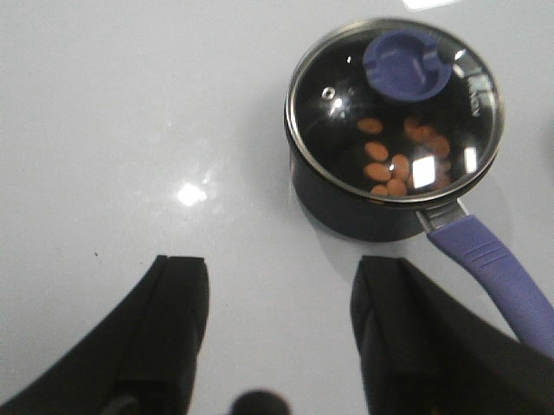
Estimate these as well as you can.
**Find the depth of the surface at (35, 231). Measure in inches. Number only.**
15.9

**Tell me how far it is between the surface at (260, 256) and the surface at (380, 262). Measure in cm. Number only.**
28.5

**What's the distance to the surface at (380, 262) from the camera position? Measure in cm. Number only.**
10.9

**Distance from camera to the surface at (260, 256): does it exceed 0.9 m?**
no

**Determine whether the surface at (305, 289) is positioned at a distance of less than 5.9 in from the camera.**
no

